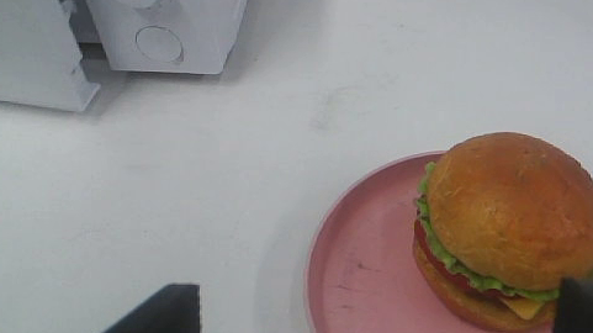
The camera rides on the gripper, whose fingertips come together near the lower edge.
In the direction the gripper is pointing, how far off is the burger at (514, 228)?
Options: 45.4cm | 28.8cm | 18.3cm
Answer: 18.3cm
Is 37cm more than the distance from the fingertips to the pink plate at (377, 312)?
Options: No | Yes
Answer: Yes
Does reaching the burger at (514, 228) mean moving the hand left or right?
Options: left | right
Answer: right
